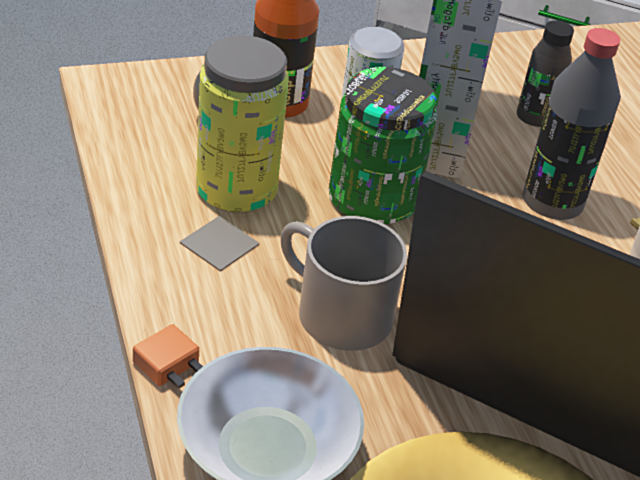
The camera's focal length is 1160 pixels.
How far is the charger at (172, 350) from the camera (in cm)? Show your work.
Real size ≈ 4.6 cm
Edges: (148, 376), (187, 336)
Size in the image = √((187 - 148)² + (376 - 336)²) = 56 px
Depth = focal length × real size / size in the image = 1160 × 4.6 / 56 = 95.3 cm
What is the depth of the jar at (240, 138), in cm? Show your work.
Real size ≈ 16.4 cm
Edges: (236, 211), (246, 36)
Size in the image = √((246 - 236)² + (211 - 36)²) = 175 px
Depth = focal length × real size / size in the image = 1160 × 16.4 / 175 = 108.7 cm
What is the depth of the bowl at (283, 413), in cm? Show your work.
Real size ≈ 14.0 cm
Edges: (177, 413), (362, 413)
Size in the image = 362 - 177 = 185 px
Depth = focal length × real size / size in the image = 1160 × 14.0 / 185 = 87.8 cm
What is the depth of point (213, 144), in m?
1.044
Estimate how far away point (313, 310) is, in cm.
96.6
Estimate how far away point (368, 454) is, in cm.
89.9
